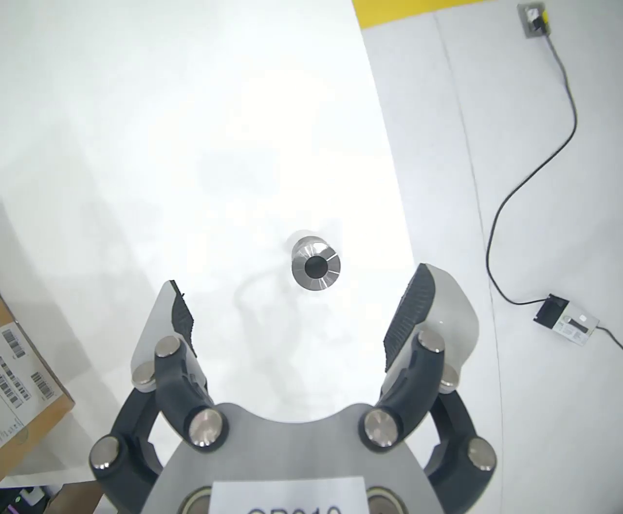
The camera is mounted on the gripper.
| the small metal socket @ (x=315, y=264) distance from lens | 7.3 in |
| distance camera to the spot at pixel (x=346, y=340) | 10.4 in |
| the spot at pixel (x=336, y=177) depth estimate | 8.7 in |
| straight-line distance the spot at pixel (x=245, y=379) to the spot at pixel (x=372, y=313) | 6.4 in |
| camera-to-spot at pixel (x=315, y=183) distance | 8.7 in |
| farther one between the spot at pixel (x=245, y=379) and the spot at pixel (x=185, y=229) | the spot at pixel (x=245, y=379) |
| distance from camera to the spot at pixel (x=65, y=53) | 7.3 in |
